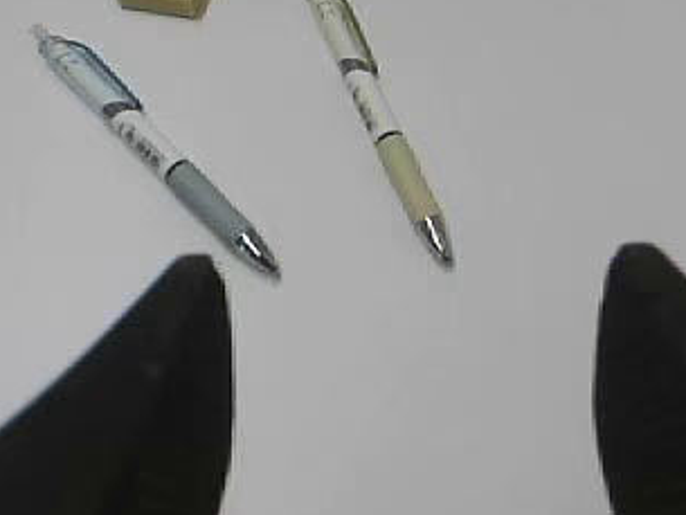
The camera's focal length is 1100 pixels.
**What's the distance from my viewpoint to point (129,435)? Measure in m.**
0.088m.

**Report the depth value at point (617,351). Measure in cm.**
11.2cm.

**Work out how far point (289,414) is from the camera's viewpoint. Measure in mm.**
357mm.

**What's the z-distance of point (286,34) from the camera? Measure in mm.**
436mm.

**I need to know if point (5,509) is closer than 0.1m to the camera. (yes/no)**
Yes.

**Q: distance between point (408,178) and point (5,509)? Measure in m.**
0.323m.

